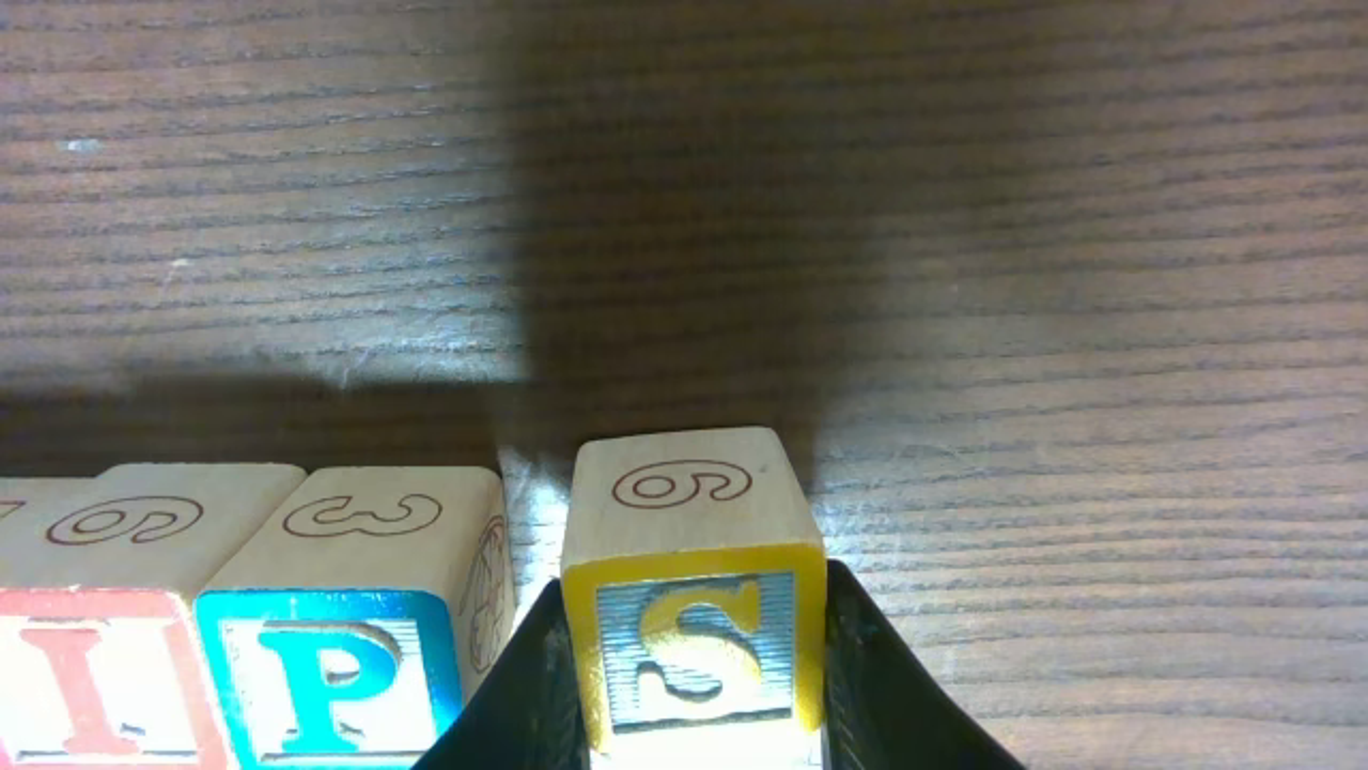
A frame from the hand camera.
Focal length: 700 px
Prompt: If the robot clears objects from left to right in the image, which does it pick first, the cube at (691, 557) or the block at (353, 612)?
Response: The block.

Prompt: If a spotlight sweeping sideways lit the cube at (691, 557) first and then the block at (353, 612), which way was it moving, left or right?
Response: Left.

